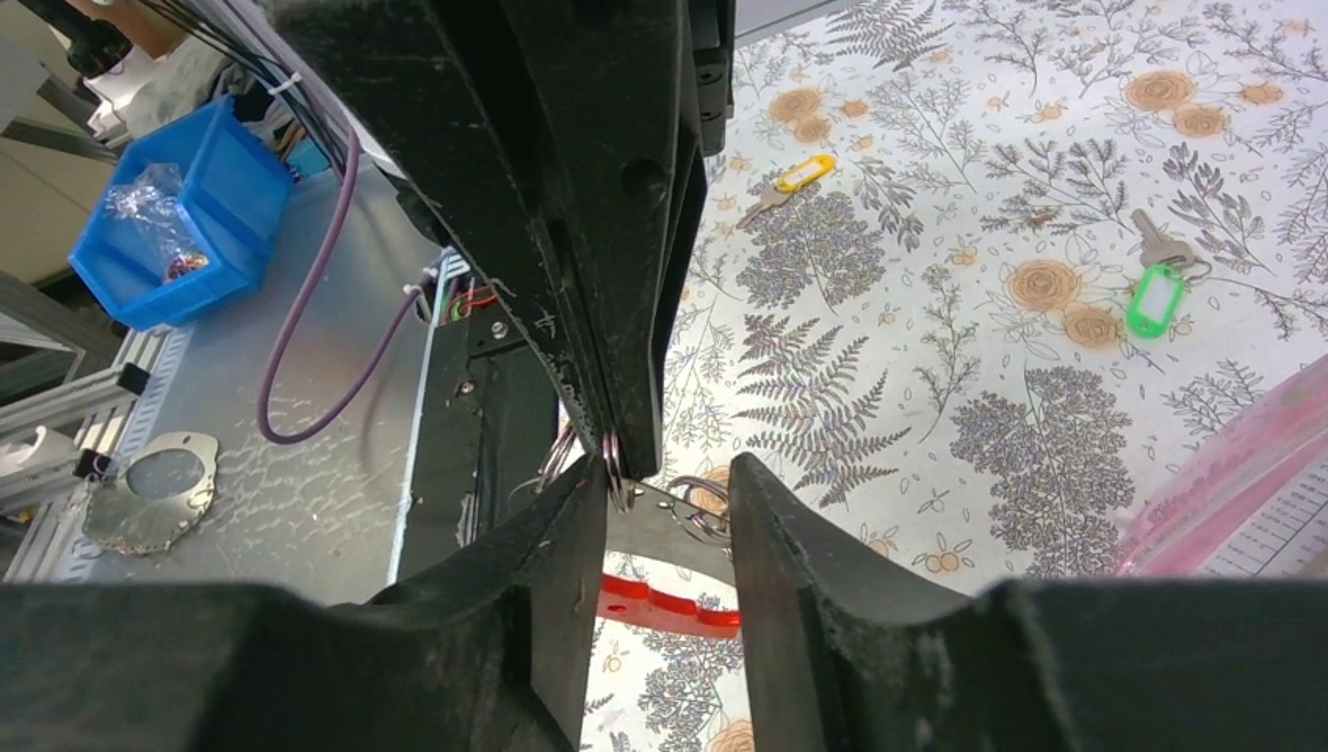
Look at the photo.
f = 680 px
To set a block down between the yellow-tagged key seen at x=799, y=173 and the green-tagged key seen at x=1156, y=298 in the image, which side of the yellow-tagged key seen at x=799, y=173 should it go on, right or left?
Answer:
Right.
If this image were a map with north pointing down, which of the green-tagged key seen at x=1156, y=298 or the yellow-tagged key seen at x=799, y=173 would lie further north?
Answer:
The green-tagged key.
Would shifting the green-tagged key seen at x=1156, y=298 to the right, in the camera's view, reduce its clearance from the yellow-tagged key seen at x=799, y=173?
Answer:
No.
